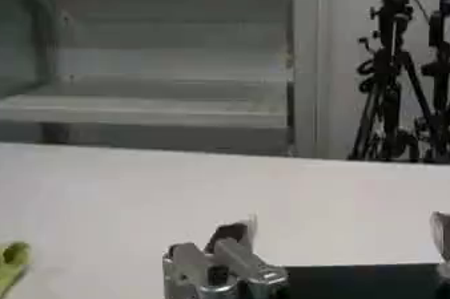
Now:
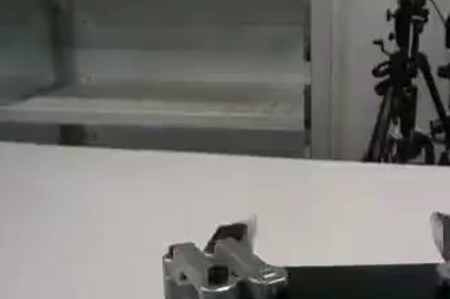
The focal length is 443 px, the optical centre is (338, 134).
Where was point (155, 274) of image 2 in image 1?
[128, 274]
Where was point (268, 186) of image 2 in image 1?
[247, 185]
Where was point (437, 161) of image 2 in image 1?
[421, 159]
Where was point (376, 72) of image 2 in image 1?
[360, 70]
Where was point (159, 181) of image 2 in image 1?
[136, 180]
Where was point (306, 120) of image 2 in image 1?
[289, 118]
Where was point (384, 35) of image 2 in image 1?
[368, 33]
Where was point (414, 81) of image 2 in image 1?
[398, 79]
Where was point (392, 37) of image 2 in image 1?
[376, 36]
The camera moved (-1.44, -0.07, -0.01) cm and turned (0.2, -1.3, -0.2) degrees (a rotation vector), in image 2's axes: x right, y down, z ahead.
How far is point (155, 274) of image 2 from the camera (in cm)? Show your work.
Same point in image 1: (128, 274)
Lens distortion: small
Without the rotation = (128, 274) rotated by (-0.2, 1.3, 0.2) degrees = (139, 274)
Parallax in x = 139 - 155 = -16 px
Pixels from centre = 139 - 338 = -199 px
Depth = (focal length · move right - pixels from centre · move ahead) / parallax = (443 · (-1.44) - (-199) · (-0.01)) / (-16) = (-637.92 - 1.99) / (-16) = -639.91 / (-16) = 40.0 cm
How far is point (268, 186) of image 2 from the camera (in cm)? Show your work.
Same point in image 1: (247, 185)
Lens distortion: small
Without the rotation = (247, 185) rotated by (-0.2, 1.3, 0.2) degrees = (257, 186)
Parallax in x = 257 - 268 = -11 px
Pixels from centre = 257 - 338 = -81 px
Depth = (focal length · move right - pixels from centre · move ahead) / parallax = (443 · (-1.44) - (-81) · (-0.01)) / (-11) = (-637.92 - 0.81) / (-11) = -638.73 / (-11) = 58.1 cm
